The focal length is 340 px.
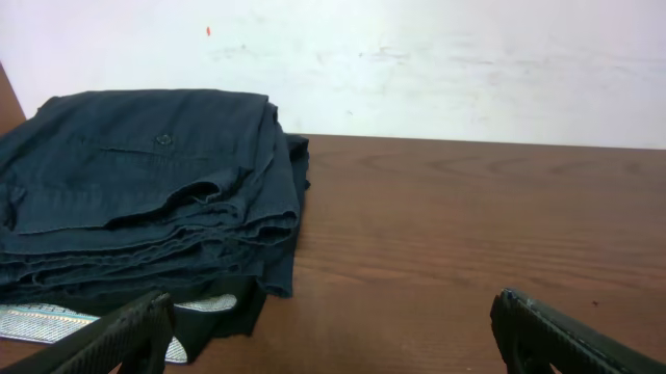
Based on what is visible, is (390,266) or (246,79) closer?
(390,266)

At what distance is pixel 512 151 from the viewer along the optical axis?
585 mm

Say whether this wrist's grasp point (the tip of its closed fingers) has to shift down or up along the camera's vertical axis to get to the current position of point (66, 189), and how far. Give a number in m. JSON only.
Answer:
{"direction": "up", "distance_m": 0.032}

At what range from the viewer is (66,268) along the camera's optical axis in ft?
0.786

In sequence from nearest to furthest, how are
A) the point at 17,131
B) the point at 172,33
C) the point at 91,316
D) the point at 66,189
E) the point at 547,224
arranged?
the point at 91,316
the point at 66,189
the point at 17,131
the point at 547,224
the point at 172,33

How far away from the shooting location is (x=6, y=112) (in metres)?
0.573

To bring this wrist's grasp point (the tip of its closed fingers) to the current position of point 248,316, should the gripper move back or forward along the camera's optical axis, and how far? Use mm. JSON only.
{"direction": "forward", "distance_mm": 172}

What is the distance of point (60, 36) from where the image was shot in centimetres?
53.0

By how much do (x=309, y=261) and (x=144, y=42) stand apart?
1.495 ft

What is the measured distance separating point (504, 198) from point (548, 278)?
14.4 cm

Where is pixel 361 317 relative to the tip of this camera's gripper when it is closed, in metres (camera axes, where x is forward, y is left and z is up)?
(0.191, -0.023, -0.076)

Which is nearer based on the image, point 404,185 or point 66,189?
point 66,189

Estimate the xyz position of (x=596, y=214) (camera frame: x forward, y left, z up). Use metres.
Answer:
(0.431, -0.336, -0.035)

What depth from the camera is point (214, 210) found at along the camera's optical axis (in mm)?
265

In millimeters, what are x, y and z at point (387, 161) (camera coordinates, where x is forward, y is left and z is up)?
(531, -81, 41)

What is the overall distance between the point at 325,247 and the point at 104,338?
0.968 feet

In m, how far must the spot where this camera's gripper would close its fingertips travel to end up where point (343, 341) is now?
0.192

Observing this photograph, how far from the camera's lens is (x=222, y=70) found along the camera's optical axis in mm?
554

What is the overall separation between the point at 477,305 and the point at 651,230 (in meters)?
0.285

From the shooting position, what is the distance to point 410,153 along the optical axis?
56.0 cm

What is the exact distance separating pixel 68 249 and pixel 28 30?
0.512m

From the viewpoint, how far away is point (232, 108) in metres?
0.369

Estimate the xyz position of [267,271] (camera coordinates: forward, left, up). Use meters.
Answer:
(0.290, 0.058, -0.072)

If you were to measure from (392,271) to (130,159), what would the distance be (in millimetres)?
266

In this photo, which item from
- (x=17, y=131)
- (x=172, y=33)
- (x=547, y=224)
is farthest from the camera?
(x=172, y=33)

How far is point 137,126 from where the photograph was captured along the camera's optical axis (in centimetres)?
33.0

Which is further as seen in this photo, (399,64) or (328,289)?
(399,64)
